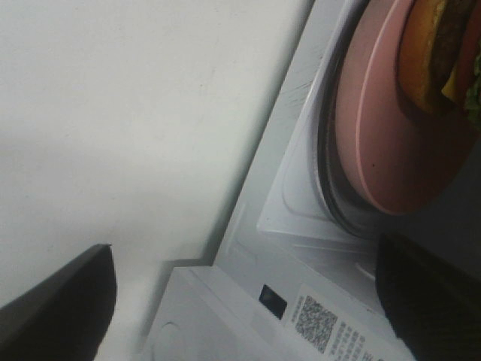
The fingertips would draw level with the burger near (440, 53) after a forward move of 18 cm.
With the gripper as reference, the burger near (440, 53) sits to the right.
